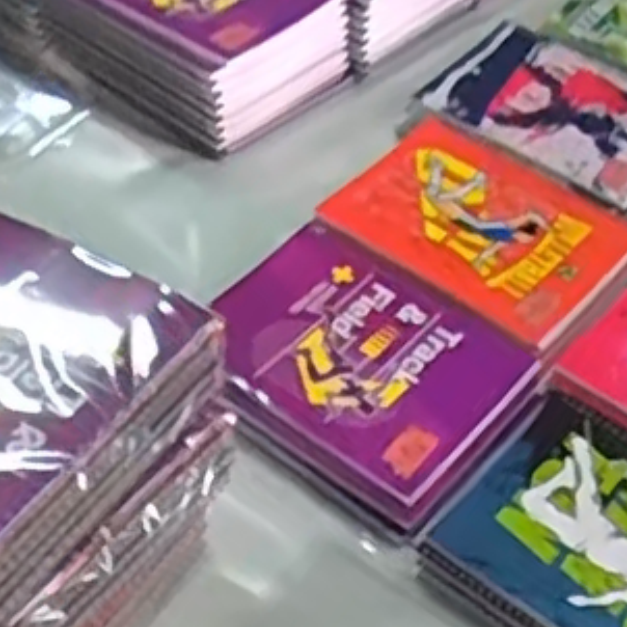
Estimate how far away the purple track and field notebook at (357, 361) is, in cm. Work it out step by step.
Endpoints: (233, 284), (482, 455)
True size ~ 19.2 cm
Size in pixels = sqrt((482 - 233)**2 + (455 - 284)**2) = 302 px
Focal length ~ 1160 px
Distance from the camera = focal length * true size / size in pixels = 1160 * 19.2 / 302 = 73.7 cm
